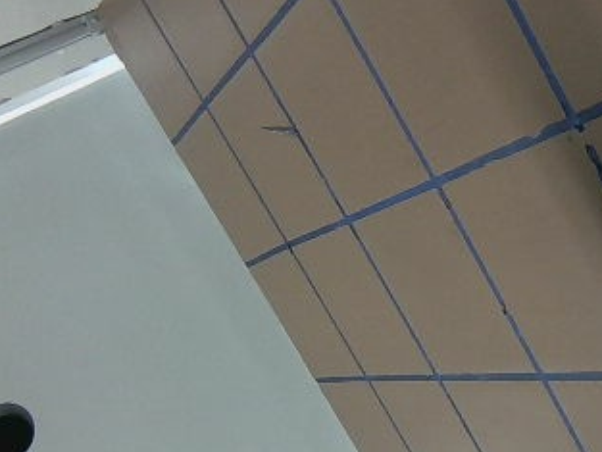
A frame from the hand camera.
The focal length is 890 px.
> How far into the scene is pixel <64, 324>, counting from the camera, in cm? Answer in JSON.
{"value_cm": 257.0}
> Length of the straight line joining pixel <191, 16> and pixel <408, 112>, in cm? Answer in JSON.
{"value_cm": 43.0}
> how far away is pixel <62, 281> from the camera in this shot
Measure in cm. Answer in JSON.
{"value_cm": 258.4}
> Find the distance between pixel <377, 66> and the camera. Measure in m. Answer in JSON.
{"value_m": 0.902}
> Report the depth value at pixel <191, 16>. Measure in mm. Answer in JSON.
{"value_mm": 1213}
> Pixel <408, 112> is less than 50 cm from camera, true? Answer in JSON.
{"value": false}
